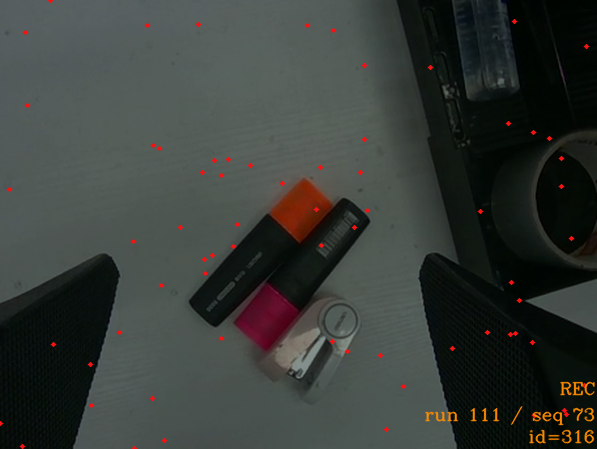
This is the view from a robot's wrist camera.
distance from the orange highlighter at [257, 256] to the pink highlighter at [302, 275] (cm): 3.0
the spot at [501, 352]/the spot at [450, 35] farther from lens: spot at [450, 35]
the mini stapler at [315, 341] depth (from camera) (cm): 30.2
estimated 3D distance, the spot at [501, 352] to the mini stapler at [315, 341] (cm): 21.5
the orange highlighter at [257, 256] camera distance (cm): 30.7
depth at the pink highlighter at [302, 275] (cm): 31.0
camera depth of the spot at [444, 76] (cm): 29.0
